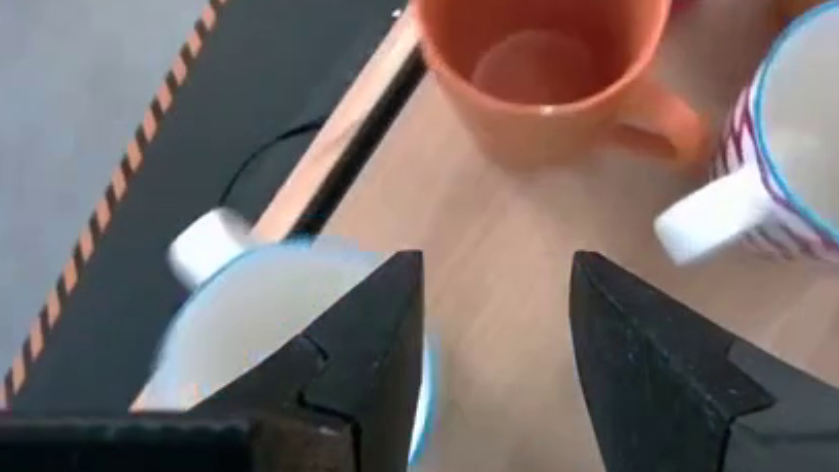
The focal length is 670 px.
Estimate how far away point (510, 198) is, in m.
0.308
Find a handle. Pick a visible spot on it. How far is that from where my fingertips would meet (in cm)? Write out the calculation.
Where the fingertips would meet: pixel (507, 283), depth ≈ 11.0 cm
Handle: pixel (722, 211), depth ≈ 20.3 cm
Ahead = object depth − fingertip depth = 20.3 − 11.0 = 9.3 cm
Right of the fingertips ≈ 7.4 cm
Down from the fingertips ≈ -0.5 cm
Straight-line distance = √(ahead² + right² + down²) = √(9.3² + 7.4² + (-0.5)²) = 11.9 cm
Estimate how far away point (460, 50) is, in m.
0.281
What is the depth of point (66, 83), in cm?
136.7
